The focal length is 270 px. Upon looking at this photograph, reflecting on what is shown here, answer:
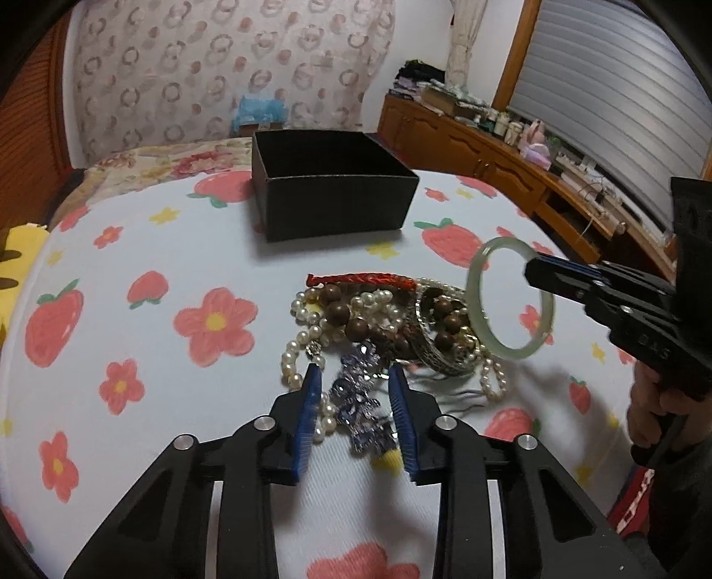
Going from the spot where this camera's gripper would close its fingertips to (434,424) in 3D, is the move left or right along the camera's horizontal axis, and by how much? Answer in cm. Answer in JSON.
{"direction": "right", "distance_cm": 2.4}

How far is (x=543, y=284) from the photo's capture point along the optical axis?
0.448ft

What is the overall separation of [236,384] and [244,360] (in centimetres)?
1.5

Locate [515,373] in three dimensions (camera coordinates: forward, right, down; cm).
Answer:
(17.4, 11.9, 5.2)

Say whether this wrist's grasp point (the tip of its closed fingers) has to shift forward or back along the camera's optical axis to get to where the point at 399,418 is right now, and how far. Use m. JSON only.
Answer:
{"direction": "back", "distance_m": 0.036}

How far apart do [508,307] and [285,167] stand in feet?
0.883

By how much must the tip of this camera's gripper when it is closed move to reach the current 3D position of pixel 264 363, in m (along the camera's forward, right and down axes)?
(0.015, -0.051, -0.001)

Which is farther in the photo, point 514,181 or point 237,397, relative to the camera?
point 514,181

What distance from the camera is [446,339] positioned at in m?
0.156

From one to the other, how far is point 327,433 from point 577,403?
20.8 centimetres

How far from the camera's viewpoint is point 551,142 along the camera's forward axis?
1065 millimetres

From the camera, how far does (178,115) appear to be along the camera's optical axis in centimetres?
123.6

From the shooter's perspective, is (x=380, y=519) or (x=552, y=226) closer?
(x=380, y=519)

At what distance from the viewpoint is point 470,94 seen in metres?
1.299

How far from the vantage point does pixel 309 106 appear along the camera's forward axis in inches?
63.89

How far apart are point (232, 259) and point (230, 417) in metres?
0.117

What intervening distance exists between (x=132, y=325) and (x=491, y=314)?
0.885ft

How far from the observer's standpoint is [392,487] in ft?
0.375

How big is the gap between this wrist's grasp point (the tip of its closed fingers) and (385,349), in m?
0.026

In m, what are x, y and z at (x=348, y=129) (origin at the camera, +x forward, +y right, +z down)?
(1.859, -0.055, -1.379)

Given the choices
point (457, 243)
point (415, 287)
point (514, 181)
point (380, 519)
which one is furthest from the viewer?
point (514, 181)

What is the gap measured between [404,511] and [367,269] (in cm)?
16.6

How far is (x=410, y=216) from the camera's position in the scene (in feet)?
0.907

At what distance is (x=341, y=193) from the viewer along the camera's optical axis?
0.196 meters

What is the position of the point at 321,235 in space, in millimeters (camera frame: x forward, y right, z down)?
(223, -29, -56)

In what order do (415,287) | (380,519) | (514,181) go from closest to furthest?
(380,519) < (415,287) < (514,181)

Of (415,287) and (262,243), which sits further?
(262,243)
